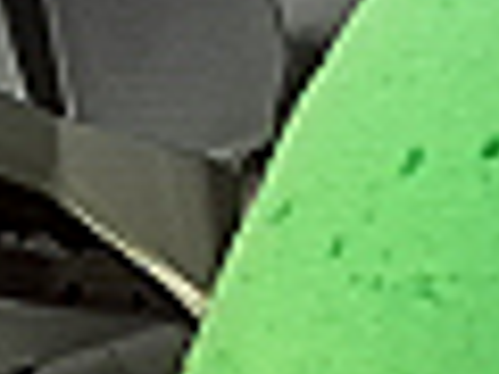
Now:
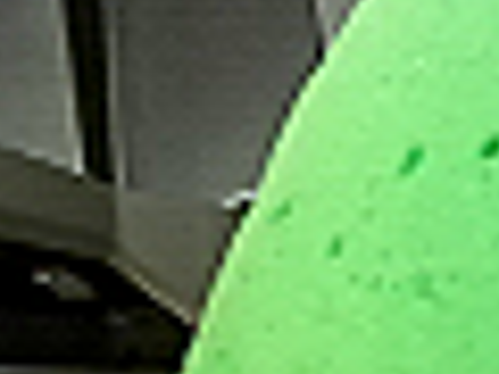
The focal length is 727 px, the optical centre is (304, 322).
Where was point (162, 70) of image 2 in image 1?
[109, 30]
